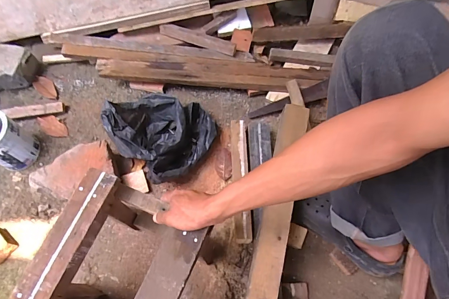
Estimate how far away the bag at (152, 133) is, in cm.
75.9
